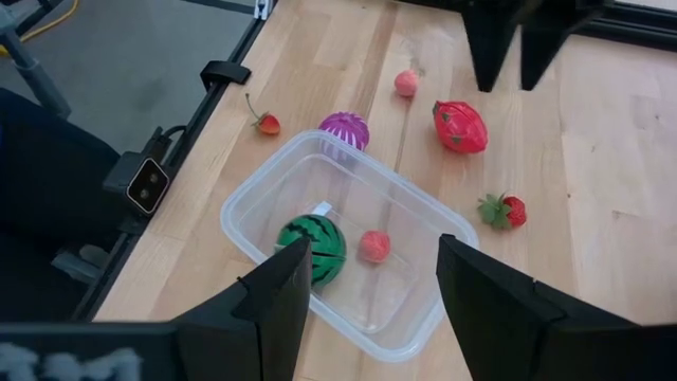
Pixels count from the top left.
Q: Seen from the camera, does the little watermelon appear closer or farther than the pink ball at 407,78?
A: closer
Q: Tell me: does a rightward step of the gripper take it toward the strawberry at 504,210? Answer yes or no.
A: yes
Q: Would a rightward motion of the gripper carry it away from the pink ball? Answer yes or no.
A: no
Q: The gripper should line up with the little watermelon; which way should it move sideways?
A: left
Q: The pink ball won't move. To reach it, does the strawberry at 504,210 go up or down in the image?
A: up
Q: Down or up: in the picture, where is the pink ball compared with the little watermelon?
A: up
